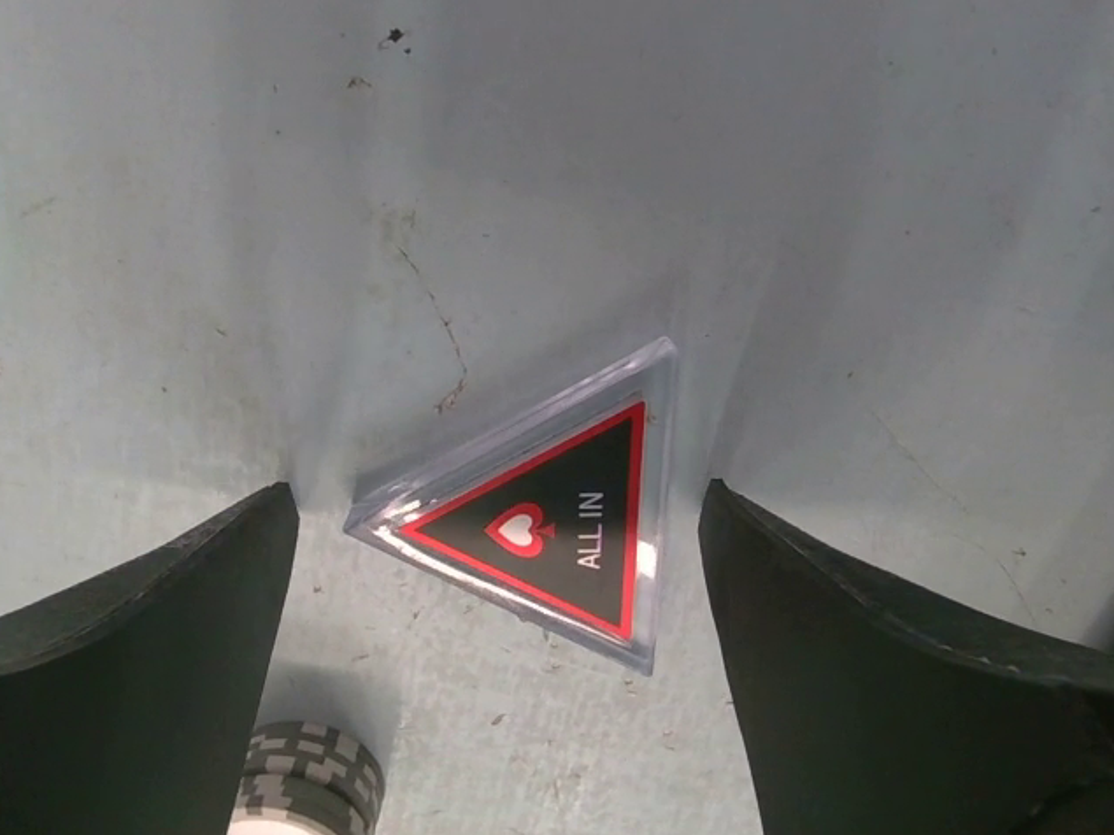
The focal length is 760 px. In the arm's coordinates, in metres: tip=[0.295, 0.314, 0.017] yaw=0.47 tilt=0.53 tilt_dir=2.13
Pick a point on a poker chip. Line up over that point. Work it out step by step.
Poker chip: at (313, 772)
Spot straight below the gripper: (494, 506)
Error right in the image ≈ -0.040 m
Error up in the image ≈ -0.063 m
Image right, in the arm's axes = (cos(yaw), sin(yaw)) = (cos(0.47), sin(0.47)) = (0.892, 0.453)
Image up, in the arm's axes = (-sin(yaw), cos(yaw)) = (-0.453, 0.892)
Move = error right × image right + error up × image up = -0.040 × (0.892, 0.453) + (-0.063) × (-0.453, 0.892) = (-0.007, -0.074) m
New position = tip + move = (0.295, 0.314) + (-0.007, -0.074) = (0.288, 0.240) m
Length of the move = √((-0.007)² + (-0.074)²) = 0.074 m
Lined up before moving (within 0.02 m)? 0.074 ≥ 0.02, so no
